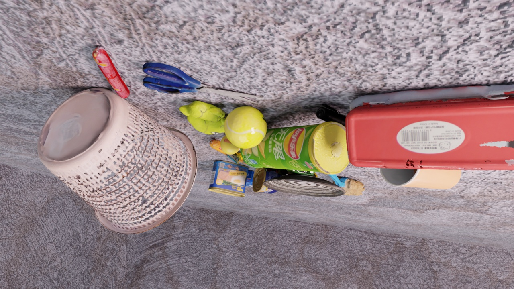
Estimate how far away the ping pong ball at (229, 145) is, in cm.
73.1
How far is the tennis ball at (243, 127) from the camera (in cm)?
56.3
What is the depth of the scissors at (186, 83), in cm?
52.0
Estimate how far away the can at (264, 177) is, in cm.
95.9
